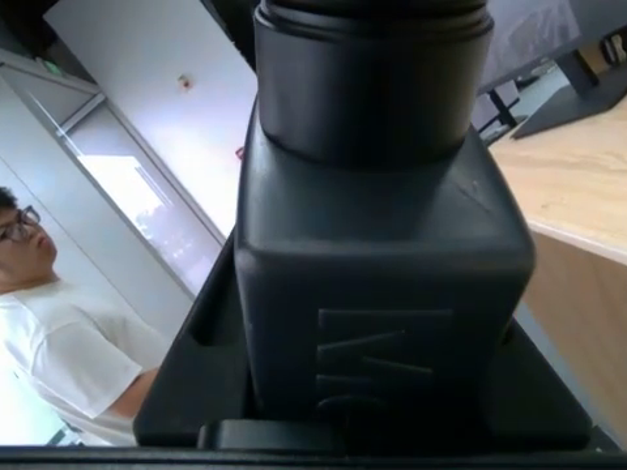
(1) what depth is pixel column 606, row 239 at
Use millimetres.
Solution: About 441 mm
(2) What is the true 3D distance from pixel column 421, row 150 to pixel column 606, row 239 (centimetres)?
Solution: About 47.4 cm
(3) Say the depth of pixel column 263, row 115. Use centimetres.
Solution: About 6.5 cm
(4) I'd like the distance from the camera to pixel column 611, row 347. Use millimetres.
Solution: About 1027 mm
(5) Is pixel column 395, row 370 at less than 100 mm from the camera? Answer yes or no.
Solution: Yes
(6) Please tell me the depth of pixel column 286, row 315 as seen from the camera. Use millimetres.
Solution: About 56 mm
